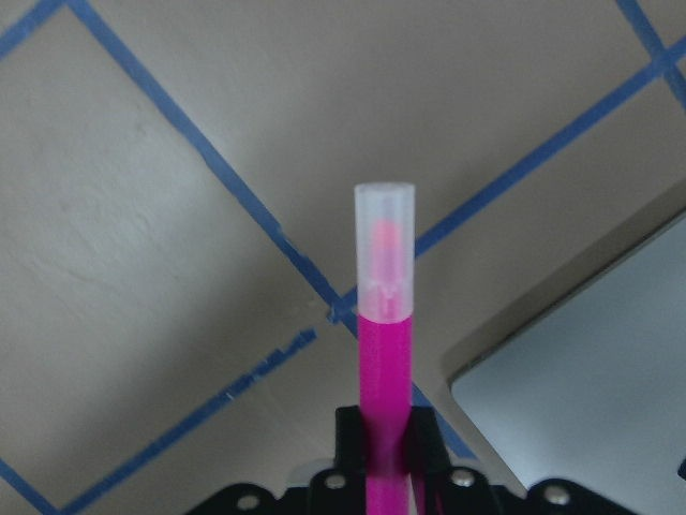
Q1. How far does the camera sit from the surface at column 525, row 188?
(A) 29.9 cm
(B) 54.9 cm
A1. A

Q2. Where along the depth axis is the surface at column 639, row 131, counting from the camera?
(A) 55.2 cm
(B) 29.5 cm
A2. B

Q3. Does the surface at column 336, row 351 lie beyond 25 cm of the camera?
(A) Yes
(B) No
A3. A

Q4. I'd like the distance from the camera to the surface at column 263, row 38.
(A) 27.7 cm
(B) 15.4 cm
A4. A

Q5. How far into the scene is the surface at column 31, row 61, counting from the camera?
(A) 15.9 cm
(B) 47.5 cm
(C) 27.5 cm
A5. C

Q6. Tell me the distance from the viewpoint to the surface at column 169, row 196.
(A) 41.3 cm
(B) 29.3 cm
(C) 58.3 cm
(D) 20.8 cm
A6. B

